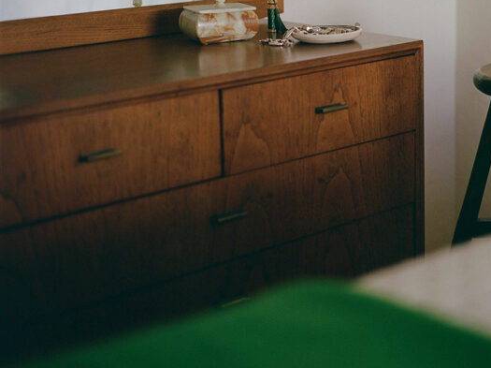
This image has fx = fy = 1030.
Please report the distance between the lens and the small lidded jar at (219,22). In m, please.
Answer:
2.14 m
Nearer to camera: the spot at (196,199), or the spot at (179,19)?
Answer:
the spot at (196,199)
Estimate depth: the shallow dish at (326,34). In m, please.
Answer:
2.14 m
